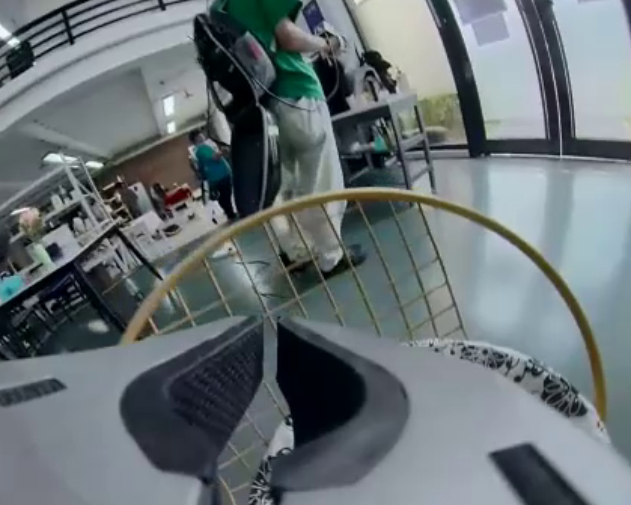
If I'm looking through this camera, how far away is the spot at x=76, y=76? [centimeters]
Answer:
112.2 centimeters from the camera.
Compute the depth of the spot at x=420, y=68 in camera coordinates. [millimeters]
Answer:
Estimated at 1787 millimeters.
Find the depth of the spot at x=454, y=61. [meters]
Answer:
About 1.483 meters from the camera.
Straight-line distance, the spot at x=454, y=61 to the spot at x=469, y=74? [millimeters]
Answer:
Best guess: 179 millimeters.
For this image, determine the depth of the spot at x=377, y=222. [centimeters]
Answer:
162.8 centimeters or so.
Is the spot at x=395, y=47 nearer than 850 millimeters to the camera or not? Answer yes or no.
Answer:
No.
